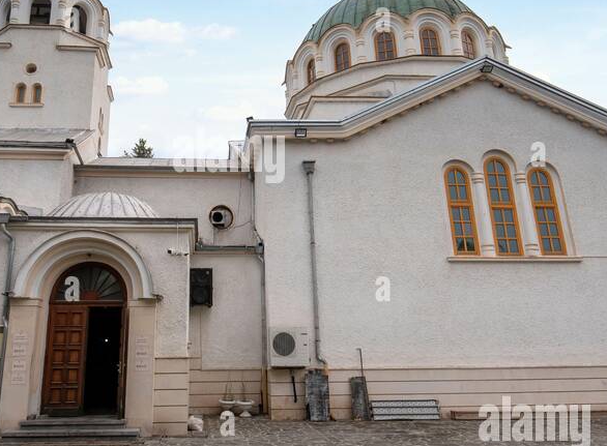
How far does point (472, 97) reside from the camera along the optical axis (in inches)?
635

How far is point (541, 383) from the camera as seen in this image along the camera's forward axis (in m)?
14.2

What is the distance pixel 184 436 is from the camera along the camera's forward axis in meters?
10.6

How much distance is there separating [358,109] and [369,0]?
17.7 ft

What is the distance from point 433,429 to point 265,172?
699 centimetres

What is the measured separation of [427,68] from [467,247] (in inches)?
333

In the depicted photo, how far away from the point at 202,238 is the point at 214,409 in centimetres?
497

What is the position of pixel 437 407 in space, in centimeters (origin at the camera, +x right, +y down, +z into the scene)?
(291, 415, 1342)

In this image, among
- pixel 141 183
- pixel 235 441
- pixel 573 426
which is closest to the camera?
pixel 235 441

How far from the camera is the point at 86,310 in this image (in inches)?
443

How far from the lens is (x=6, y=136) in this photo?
52.5ft

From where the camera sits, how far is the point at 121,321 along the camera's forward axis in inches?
468

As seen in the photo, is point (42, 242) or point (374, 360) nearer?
point (42, 242)

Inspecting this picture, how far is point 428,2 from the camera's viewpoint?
22.2 m

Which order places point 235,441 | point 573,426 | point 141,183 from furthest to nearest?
point 141,183, point 573,426, point 235,441

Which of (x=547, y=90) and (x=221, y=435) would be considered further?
(x=547, y=90)

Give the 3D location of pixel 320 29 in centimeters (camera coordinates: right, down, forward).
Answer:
(54, -798, 2297)

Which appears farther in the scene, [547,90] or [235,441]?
[547,90]

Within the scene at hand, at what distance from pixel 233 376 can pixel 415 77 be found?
1250 cm

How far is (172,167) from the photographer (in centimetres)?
1632

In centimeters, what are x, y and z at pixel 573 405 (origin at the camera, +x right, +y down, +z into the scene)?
(612, 421, 1422)

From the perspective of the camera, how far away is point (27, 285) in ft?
34.4

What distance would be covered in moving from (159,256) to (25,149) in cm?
623
